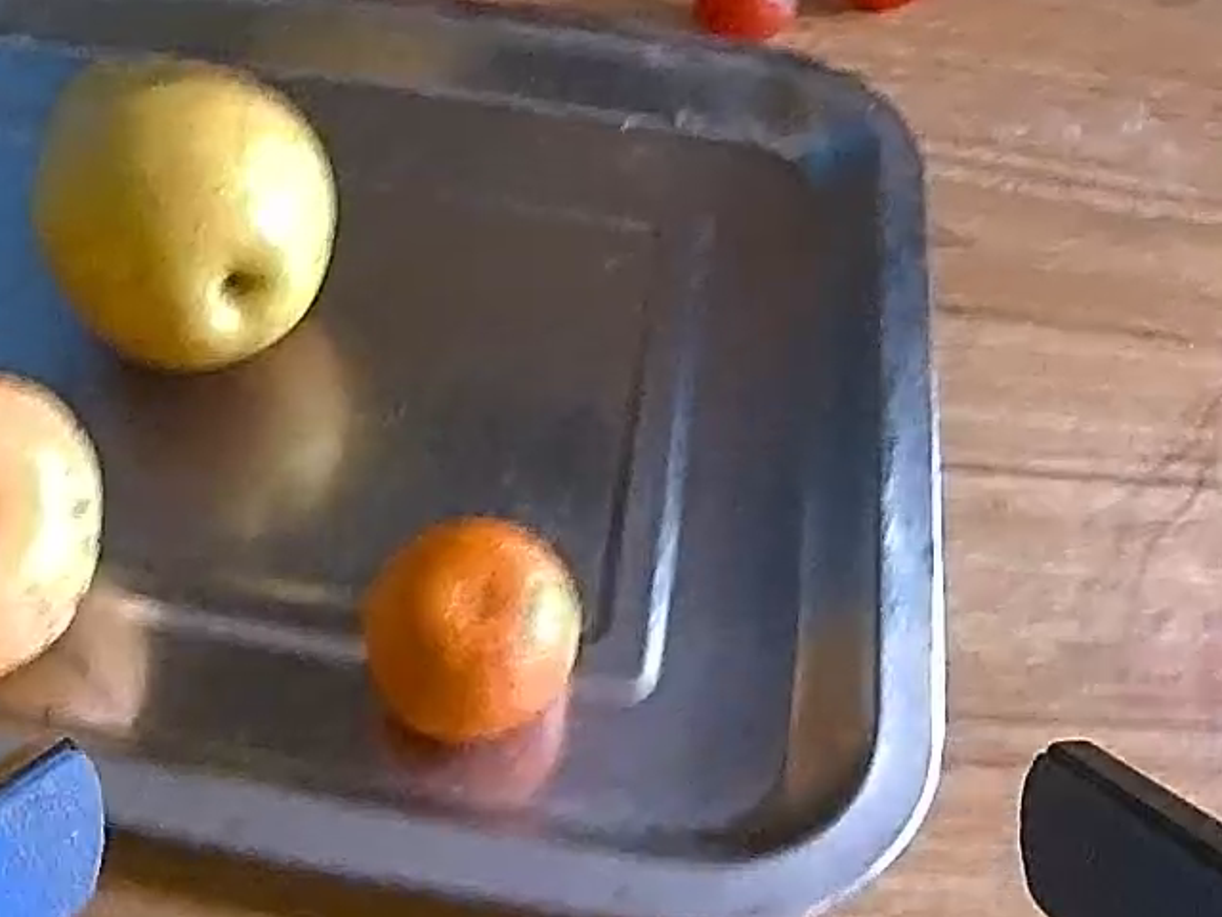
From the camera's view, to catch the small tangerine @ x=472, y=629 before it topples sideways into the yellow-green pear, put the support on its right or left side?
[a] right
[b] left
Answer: [b] left
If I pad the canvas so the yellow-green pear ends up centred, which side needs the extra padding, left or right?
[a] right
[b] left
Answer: [b] left
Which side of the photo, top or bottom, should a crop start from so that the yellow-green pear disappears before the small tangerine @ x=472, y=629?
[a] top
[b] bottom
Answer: [a] top
